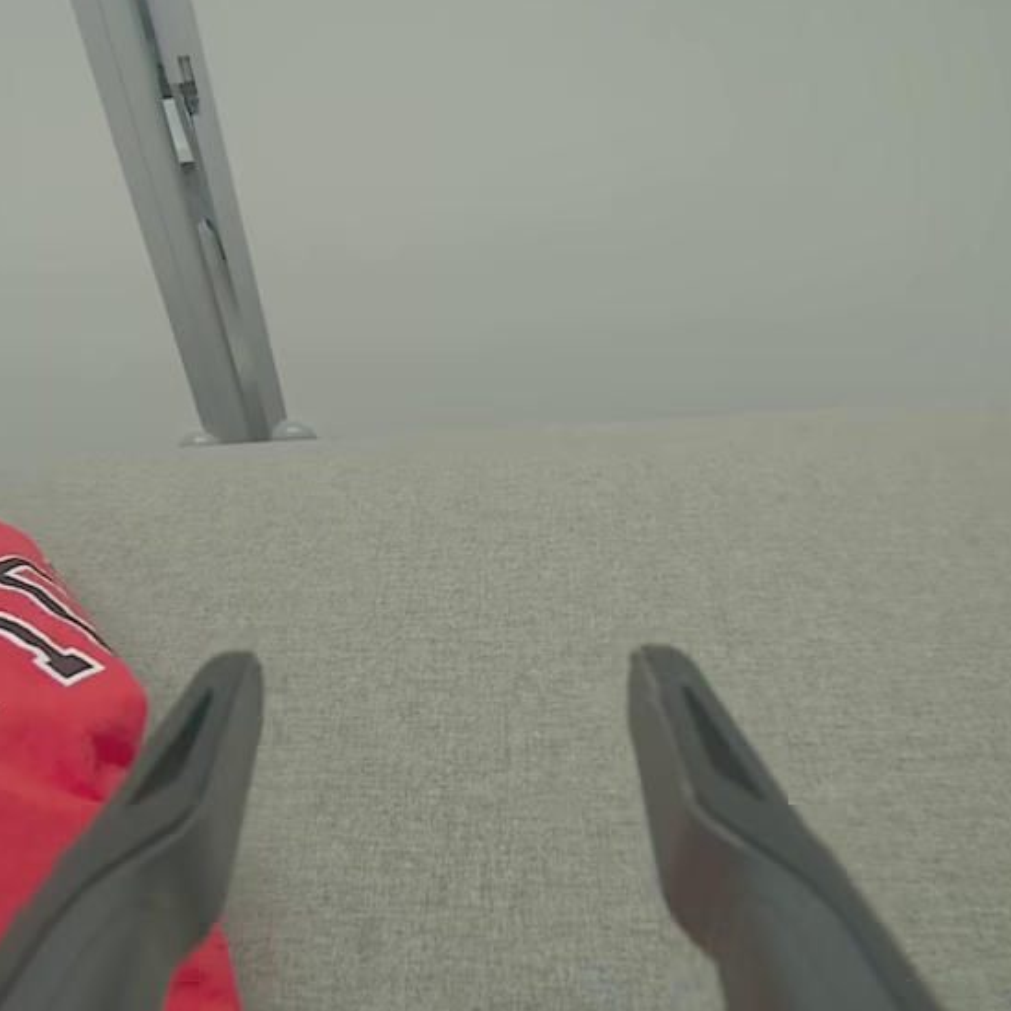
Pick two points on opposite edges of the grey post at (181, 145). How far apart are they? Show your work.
Real span ~ 7.3 cm
Edges: (119, 162), (221, 136)
Span in pixels = sqrt((221 - 119)**2 + (162 - 136)**2) = 105 px
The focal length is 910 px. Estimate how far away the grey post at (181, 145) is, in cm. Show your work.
Distance from the camera = focal length * real span / span in pixels = 910 * 7.3 / 105 = 63.3 cm
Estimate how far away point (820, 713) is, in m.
0.243
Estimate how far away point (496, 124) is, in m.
0.584
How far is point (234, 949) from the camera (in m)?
0.201
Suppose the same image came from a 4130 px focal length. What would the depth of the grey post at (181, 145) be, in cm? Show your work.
Distance from the camera = focal length * real span / span in pixels = 4130 * 7.3 / 105 = 287.1 cm
